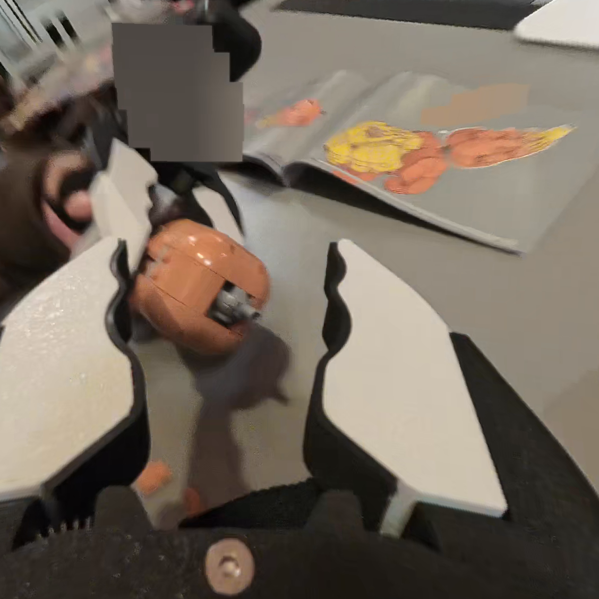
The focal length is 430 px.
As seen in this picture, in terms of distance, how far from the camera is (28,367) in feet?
0.242

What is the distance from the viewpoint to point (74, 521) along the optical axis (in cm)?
6.5

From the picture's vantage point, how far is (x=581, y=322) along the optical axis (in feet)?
0.708

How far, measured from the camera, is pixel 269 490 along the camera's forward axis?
7.91 inches

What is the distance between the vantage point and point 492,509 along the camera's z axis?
0.069m

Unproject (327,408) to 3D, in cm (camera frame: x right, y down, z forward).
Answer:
(0.4, 1.8, 7.7)

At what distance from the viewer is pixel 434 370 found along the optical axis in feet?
0.292

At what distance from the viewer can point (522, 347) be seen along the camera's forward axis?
8.48 inches

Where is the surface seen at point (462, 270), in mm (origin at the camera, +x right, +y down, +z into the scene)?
(84, -18, 250)

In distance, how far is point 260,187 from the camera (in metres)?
0.358

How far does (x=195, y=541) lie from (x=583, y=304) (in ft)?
0.723

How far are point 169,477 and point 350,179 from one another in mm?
212

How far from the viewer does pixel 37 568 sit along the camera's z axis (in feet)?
0.155

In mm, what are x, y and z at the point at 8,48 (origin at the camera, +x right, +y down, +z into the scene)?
(-3325, -2868, 4173)
